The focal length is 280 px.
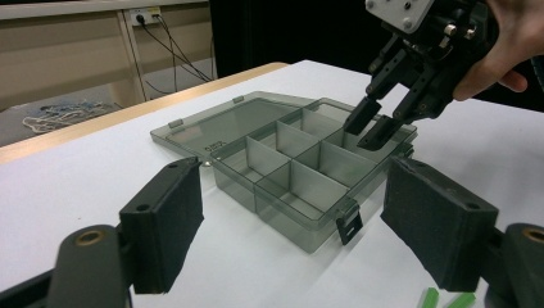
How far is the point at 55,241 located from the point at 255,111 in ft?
0.986

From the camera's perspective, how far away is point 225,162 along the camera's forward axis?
28.9 cm

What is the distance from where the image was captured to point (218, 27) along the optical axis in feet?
4.389

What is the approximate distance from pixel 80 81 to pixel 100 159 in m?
1.287

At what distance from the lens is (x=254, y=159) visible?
30.2cm

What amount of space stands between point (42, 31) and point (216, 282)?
1.461m

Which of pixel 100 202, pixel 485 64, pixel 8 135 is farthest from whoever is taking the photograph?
pixel 8 135

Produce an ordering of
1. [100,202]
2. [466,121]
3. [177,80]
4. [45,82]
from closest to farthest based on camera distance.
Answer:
[100,202]
[466,121]
[45,82]
[177,80]

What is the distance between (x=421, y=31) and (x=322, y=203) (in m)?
0.158

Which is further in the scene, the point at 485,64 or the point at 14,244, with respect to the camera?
the point at 14,244

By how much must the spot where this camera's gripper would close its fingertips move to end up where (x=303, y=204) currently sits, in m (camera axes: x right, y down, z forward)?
(0.021, 0.041, 0.156)

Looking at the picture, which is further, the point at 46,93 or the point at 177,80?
the point at 177,80

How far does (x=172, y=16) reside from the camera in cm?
150.1

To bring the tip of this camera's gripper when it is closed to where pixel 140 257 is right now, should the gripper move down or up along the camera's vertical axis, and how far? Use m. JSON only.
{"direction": "down", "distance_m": 0.019}

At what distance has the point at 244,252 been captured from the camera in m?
0.225

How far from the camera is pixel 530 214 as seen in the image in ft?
0.855

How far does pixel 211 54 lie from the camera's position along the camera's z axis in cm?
177.3

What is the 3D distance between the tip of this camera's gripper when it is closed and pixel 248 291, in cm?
12.6

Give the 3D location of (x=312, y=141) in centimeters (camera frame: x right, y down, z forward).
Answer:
(4.3, -1.3, 29.8)

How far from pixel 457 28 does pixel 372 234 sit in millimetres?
171

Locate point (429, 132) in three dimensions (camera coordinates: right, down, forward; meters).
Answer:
(0.221, -0.030, 0.390)

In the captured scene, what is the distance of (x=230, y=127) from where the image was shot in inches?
15.58

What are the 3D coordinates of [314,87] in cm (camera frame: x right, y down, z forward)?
(8.2, -12.6, 53.0)

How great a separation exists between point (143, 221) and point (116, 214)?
8.87 inches

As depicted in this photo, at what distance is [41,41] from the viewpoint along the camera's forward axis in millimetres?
1171

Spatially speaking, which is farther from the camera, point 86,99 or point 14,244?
point 86,99

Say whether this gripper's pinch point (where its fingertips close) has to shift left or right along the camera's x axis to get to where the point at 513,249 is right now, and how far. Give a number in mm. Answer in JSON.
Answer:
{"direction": "right", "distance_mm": 40}
